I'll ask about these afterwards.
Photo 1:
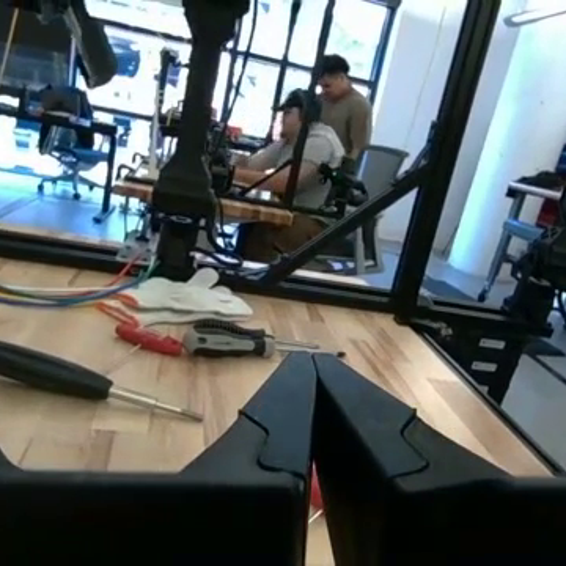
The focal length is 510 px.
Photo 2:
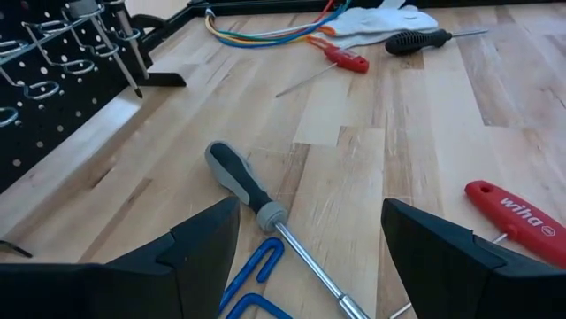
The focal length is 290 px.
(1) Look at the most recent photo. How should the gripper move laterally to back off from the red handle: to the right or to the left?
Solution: Left
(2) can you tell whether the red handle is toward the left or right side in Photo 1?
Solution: Left
